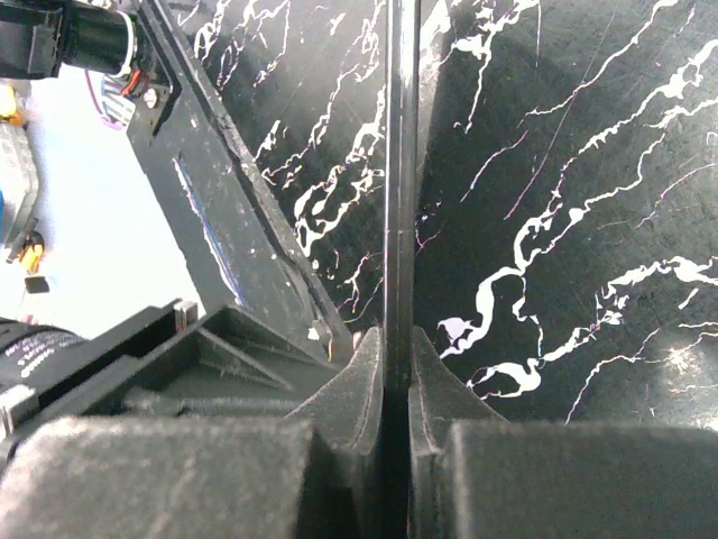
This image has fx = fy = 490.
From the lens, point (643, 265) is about 21.4 centimeters away.
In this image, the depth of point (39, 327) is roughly 20.6 centimeters.
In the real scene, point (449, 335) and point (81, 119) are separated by 59.8 centimeters, point to point.
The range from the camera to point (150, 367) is 17.7 centimeters.
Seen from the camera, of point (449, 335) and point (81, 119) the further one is point (81, 119).
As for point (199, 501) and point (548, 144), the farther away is point (548, 144).
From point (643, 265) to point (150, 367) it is 21.1 centimeters.
